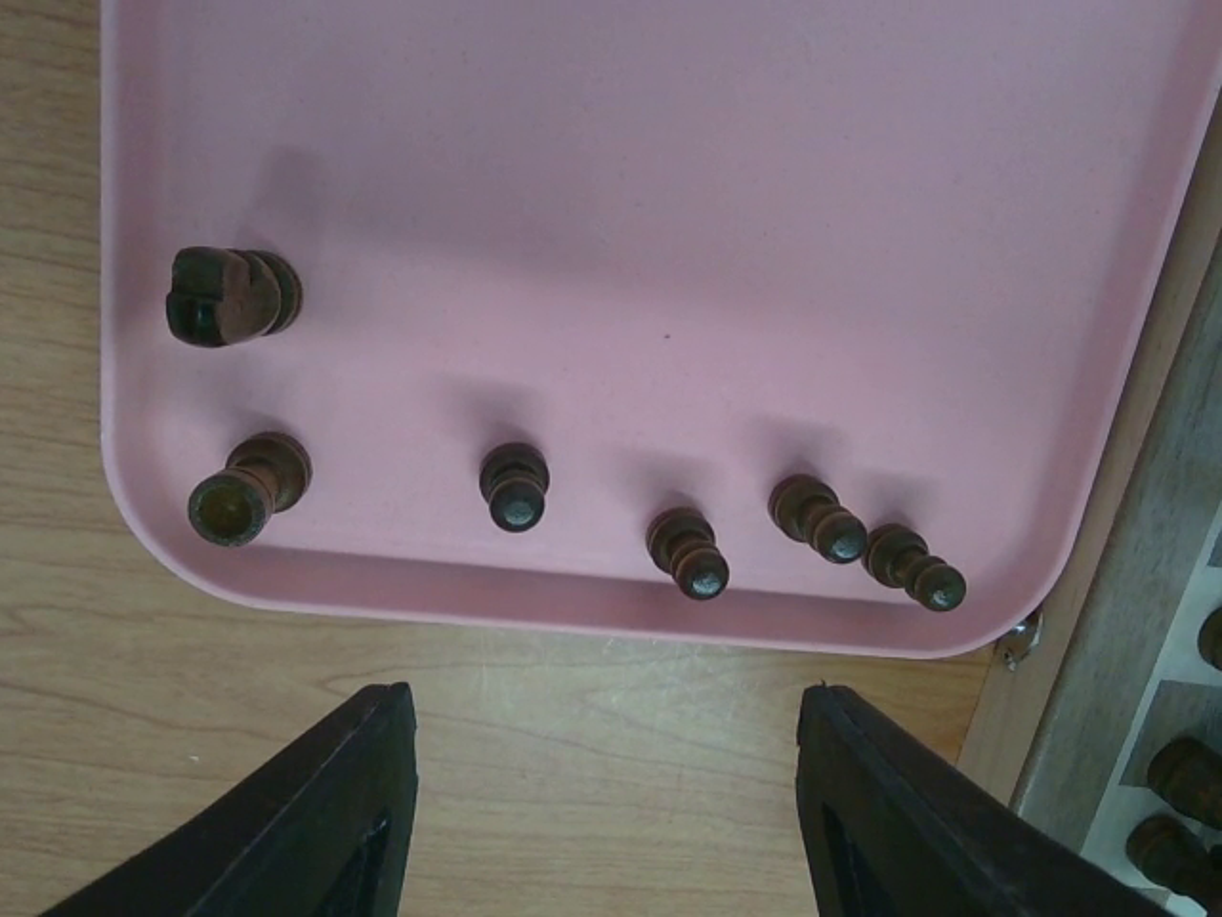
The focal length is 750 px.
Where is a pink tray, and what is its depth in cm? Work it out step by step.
Position in the image: (711, 247)
Edges: (104, 328), (1138, 328)
Span in pixels = 1138 - 104 = 1034 px
Actual span ≈ 22.1 cm
Depth = focal length × actual span / span in pixels = 750 × 22.1 / 1034 = 16.0 cm
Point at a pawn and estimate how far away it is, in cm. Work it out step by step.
Position in the image: (804, 507)
Edges: (798, 541), (839, 501)
Span in pixels = √((839 - 798)² + (541 - 501)²) = 57 px
Actual span ≈ 1.3 cm
Depth = focal length × actual span / span in pixels = 750 × 1.3 / 57 = 17.1 cm
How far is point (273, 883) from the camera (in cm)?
5.8
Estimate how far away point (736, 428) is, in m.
0.18
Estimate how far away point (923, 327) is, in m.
0.18
